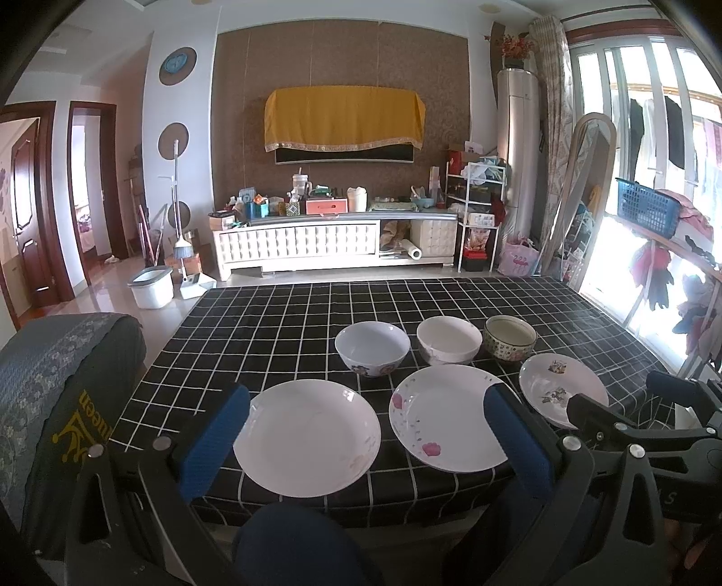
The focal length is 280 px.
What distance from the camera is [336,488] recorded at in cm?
23.5

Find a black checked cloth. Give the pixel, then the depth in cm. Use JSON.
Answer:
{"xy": [315, 315], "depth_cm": 60.0}

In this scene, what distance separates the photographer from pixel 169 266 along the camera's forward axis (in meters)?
1.52

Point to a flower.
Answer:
(516, 48)

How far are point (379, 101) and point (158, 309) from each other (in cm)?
210.1

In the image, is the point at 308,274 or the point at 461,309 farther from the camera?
the point at 308,274

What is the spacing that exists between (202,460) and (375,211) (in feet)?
6.14

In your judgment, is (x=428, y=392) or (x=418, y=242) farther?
(x=418, y=242)

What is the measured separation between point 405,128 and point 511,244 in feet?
3.92

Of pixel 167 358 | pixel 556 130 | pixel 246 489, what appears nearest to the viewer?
pixel 246 489

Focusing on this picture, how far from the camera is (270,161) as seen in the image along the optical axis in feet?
5.90

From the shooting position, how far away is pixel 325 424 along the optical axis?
334 mm

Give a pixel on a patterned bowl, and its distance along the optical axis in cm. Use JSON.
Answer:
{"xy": [510, 336], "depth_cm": 45.4}

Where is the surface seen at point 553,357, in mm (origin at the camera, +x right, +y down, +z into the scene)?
(343, 100, 410)

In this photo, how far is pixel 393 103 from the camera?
1.65 m

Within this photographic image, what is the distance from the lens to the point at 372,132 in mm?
1740

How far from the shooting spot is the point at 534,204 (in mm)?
1899

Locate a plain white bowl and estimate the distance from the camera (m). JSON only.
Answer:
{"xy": [448, 338], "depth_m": 0.477}

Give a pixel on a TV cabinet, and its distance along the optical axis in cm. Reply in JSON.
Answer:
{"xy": [334, 238], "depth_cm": 181.7}

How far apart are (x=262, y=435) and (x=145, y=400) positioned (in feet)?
0.79

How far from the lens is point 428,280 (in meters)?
0.78

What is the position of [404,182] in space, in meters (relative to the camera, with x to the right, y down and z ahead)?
(0.307, -0.945, 2.019)

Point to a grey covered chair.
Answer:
(45, 383)
